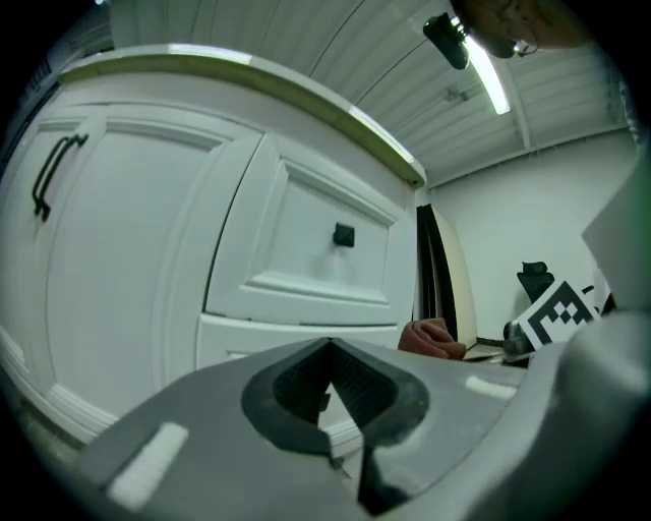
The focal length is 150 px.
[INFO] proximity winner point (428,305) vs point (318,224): Point (318,224).
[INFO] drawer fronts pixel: (306,255)
